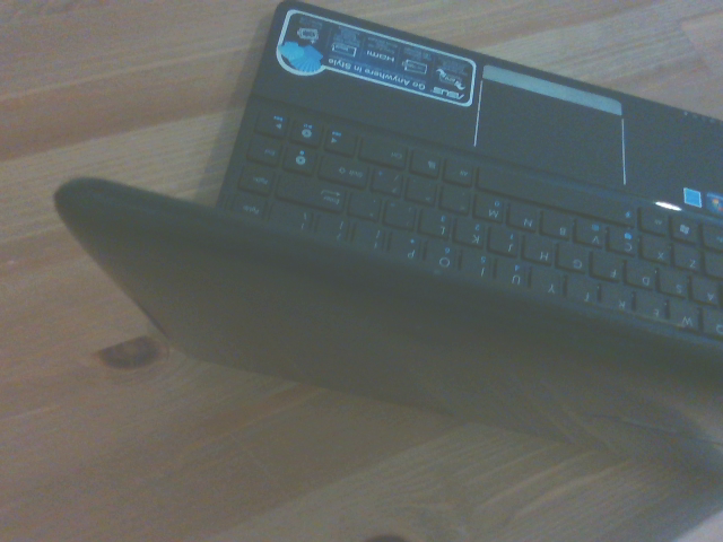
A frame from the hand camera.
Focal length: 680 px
The touchpad measures 82 mm across.
In camera coordinates, the touchpad has a depth of 371 mm.
